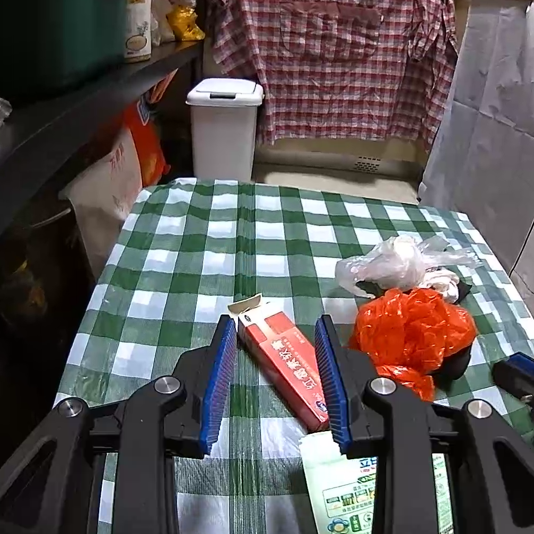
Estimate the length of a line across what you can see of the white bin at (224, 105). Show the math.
True span ~ 16.9 cm
Edge pixels: (191, 126), (255, 131)
Span in the image = sqrt((255 - 191)**2 + (131 - 126)**2) = 64 px
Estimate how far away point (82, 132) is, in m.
0.256
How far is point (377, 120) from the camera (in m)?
1.009
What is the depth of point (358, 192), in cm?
114.2
